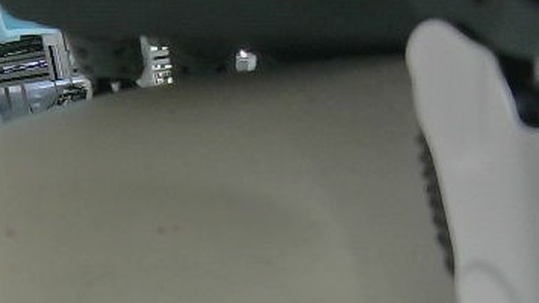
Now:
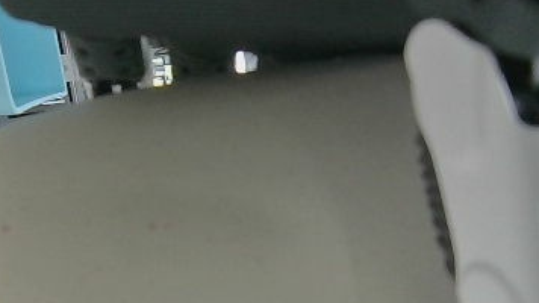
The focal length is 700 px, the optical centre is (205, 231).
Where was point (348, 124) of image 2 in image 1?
moved
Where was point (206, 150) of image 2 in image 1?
moved
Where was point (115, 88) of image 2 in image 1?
on the gripper
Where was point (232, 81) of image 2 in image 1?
on the gripper
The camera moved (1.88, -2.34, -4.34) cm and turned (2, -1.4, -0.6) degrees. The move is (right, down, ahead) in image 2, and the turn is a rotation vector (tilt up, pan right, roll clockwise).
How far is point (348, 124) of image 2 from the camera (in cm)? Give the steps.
Match in image 1: it moved, so can't triangulate
Estimated depth: about 10.2 cm
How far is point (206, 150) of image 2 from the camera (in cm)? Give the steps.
Match in image 1: it moved, so can't triangulate
Estimated depth: about 10.7 cm
